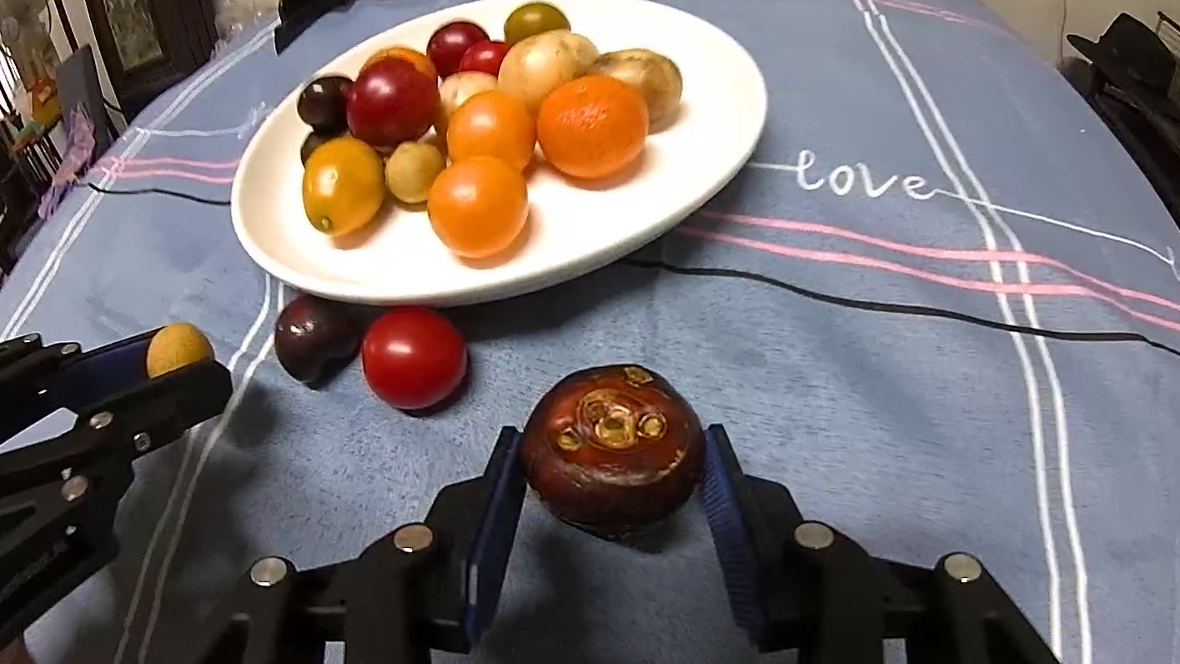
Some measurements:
> Which of the dark fruit at (611, 445) or the red fruit at (394, 98) would a wiper moving downward from the image's top border reach sooner?
The red fruit
> If you subtract the horizontal image position of the glossy round red tomato at (416, 362) from that of the dark fruit at (611, 445), measured from the left edge, is the result positive?
Yes
> If the glossy round red tomato at (416, 362) rolls and bumps the dark fruit at (611, 445), does the dark fruit at (611, 445) get pushed right or left as the camera sees it?
Right
